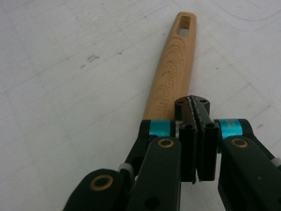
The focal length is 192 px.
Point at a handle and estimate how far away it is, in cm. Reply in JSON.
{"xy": [170, 73], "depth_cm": 10.9}
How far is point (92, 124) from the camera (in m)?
0.12
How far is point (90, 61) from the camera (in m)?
0.14
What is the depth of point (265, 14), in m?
0.16
